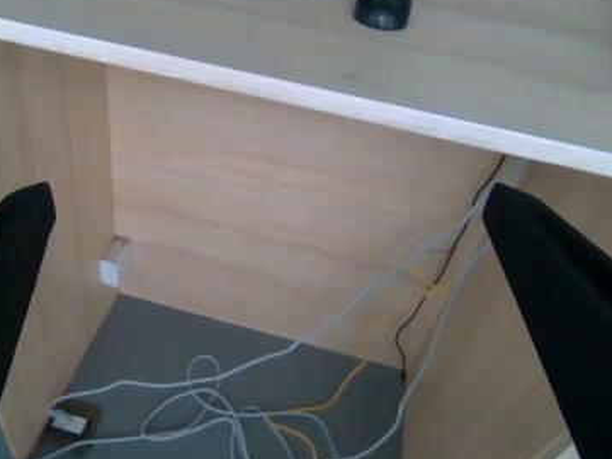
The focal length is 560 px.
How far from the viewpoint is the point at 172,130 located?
1.004 m

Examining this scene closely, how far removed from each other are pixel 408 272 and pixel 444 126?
30.78 inches

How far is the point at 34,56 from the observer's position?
0.700 meters

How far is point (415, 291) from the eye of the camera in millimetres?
1191

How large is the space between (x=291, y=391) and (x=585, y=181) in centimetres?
77.0

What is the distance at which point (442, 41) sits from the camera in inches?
20.11

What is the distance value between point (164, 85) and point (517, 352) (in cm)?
69.5

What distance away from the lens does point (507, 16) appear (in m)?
0.585

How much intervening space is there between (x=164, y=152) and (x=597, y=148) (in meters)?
0.791

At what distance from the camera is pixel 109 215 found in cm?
113.6

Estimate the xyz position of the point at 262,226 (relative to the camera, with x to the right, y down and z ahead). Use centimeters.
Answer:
(-8.9, -0.3, 113.8)

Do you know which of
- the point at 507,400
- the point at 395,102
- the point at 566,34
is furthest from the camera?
the point at 507,400

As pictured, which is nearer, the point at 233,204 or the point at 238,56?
the point at 238,56

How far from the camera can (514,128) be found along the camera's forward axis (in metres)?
0.408

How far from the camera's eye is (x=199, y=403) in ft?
3.978

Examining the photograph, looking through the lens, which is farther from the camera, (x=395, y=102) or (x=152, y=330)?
(x=152, y=330)

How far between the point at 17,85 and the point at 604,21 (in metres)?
0.681

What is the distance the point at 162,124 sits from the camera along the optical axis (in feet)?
3.271

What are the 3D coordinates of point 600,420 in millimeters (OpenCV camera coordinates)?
(47, 31, 97)

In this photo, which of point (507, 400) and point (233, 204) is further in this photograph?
point (233, 204)

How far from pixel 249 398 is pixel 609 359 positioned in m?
1.212

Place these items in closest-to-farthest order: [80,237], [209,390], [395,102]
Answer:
[395,102] → [80,237] → [209,390]

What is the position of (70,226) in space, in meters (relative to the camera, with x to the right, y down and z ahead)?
(-0.422, -0.003, 0.964)
